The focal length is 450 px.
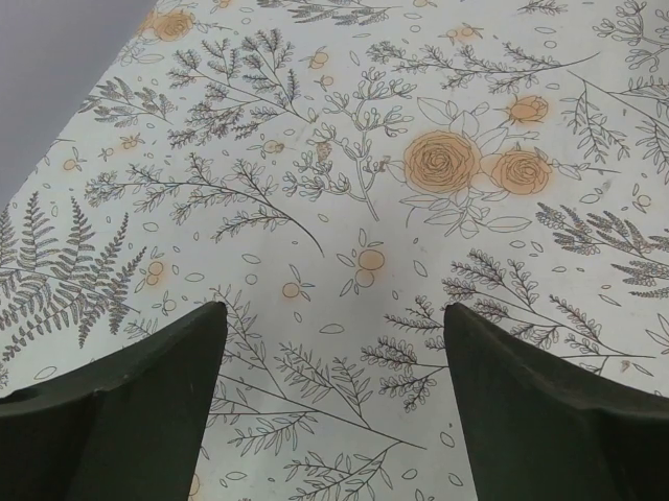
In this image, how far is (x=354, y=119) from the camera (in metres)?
0.26

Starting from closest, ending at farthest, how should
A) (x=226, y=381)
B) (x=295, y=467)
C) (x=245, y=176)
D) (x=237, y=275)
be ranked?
(x=295, y=467)
(x=226, y=381)
(x=237, y=275)
(x=245, y=176)

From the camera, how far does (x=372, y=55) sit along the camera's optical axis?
0.891ft

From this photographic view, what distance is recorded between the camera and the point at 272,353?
0.691 ft

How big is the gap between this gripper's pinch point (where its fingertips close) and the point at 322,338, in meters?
0.06

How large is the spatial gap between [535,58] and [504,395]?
22.0 centimetres

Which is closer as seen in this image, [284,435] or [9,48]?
[284,435]

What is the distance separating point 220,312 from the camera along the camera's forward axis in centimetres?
14.6

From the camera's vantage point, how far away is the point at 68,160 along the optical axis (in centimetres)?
28.6

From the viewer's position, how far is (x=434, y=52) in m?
0.26

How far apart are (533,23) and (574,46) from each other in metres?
0.03

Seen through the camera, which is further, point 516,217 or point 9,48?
point 9,48

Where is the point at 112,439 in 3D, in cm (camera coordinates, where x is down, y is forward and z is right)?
(3.3, 7.7, -3.8)

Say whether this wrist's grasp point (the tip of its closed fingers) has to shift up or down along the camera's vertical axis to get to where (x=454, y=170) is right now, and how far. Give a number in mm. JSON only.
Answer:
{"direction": "up", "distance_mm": 62}

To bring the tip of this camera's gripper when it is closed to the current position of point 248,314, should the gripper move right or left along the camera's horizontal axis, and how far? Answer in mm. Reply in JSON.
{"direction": "left", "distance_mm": 43}

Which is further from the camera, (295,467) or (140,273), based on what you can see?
(140,273)

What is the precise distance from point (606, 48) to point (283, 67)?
18.5 cm

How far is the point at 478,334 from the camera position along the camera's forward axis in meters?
0.11

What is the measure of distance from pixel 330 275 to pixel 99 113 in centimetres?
19.9

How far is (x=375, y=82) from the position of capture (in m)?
0.26

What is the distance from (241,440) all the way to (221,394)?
0.93 inches

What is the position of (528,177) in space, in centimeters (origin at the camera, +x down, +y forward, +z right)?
(-3.6, 22.1, 9.6)

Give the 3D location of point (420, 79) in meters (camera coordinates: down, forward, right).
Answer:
(-0.098, 0.258, 0.050)

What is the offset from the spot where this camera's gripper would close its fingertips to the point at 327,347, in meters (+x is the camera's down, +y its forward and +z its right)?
(0.024, 0.058, -0.004)

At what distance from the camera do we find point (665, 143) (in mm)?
214

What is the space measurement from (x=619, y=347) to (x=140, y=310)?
0.23 metres

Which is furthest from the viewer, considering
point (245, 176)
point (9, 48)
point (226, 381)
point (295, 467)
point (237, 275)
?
point (9, 48)
